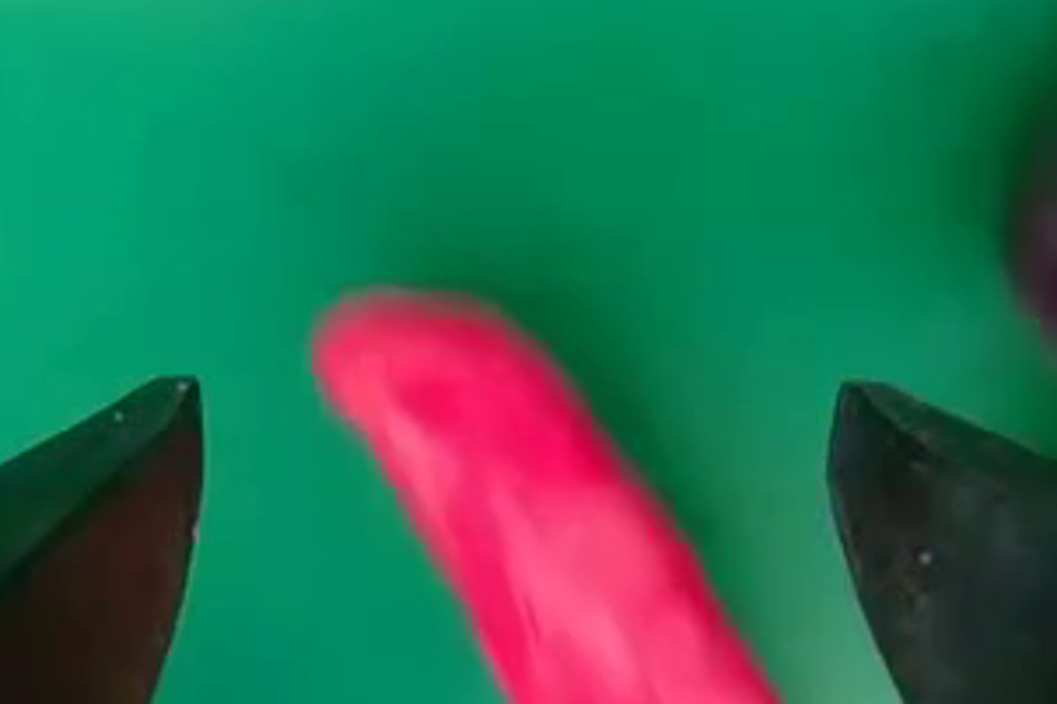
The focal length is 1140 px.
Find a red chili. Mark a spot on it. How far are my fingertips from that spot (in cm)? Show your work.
Where the fingertips would meet: pixel (482, 430), depth: about 11.0 cm
Red chili: pixel (596, 607), depth: about 15.3 cm
Ahead = object depth - fingertip depth = 15.3 - 11.0 = 4.3 cm
Right of the fingertips: about 2.0 cm
Down from the fingertips: about 3.2 cm
Straight-line distance = sqrt(ahead^2 + right^2 + down^2) = sqrt(4.3^2 + 2.0^2 + 3.2^2) = 5.7 cm
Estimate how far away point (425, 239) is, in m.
0.174
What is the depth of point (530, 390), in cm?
15.2
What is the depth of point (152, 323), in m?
0.183
